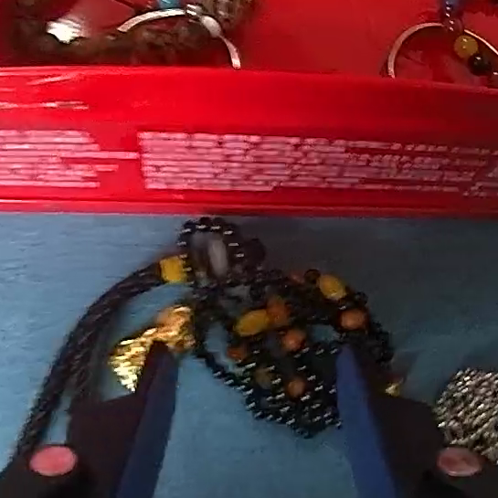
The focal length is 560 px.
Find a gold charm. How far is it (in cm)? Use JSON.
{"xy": [121, 357], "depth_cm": 13.1}
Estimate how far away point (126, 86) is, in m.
0.091
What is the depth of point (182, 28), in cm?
15.8
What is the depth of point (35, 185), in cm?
12.7
